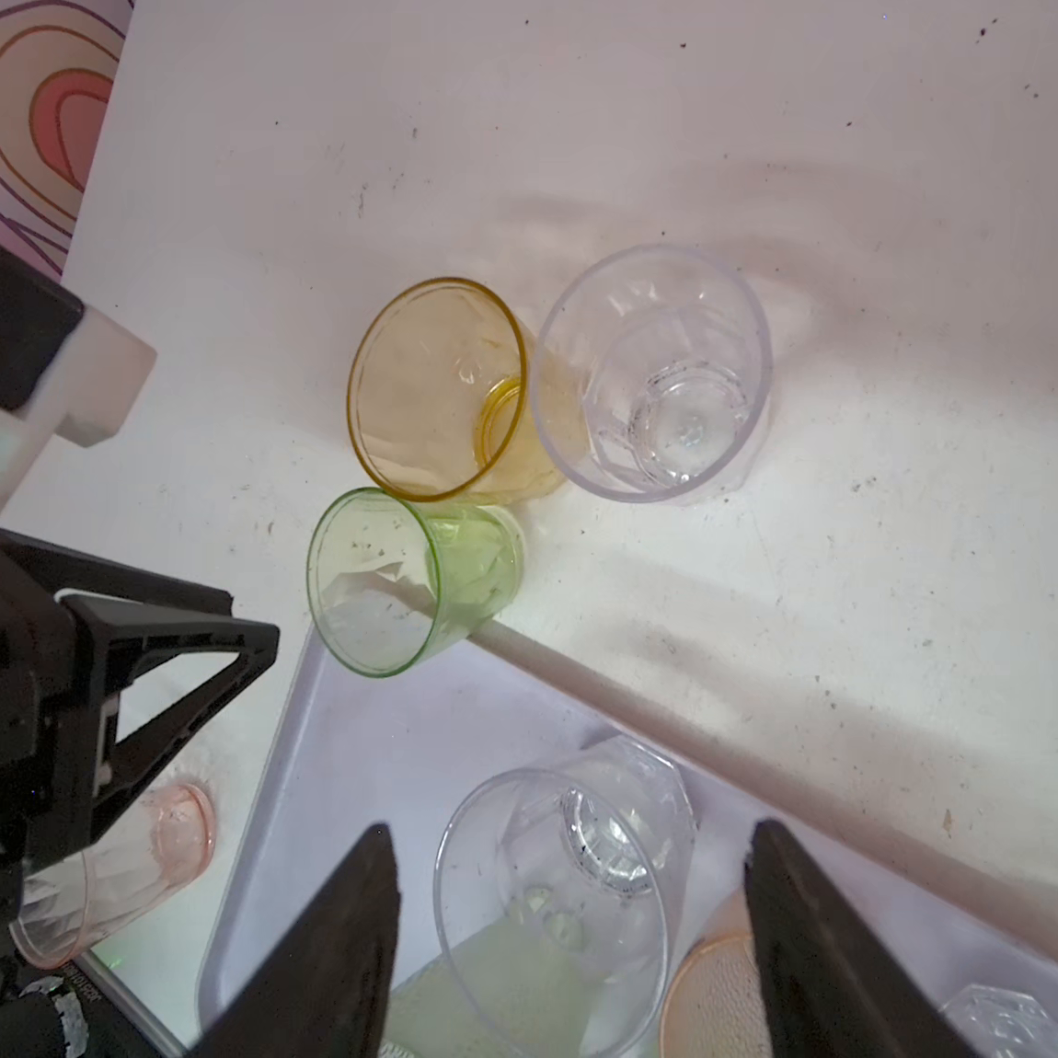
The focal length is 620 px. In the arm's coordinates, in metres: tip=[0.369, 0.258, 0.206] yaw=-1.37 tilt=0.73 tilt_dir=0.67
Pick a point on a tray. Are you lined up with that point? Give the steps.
Tray: at (386, 749)
Spot straight below the gripper: (737, 706)
Offset right in the picture ≈ -0.187 m
Offset up in the picture ≈ -0.030 m
Picture right, in the arm's axes = (cos(yaw), sin(yaw)) = (cos(-1.37), sin(-1.37)) = (0.199, -0.980)
Picture up, in the arm's axes = (-sin(yaw), cos(yaw)) = (0.980, 0.199)
Move = offset right · picture right + offset up · picture up = -0.187 · (0.199, -0.980) + (-0.030) · (0.980, 0.199) = (-0.067, 0.177) m
Goal = tip + move = (0.369, 0.258) + (-0.067, 0.177) = (0.302, 0.435) m
Distance to move = √((-0.067)² + 0.177²) = 0.189 m
Lined up (within 0.02 m)? 0.189 ≥ 0.02, so no
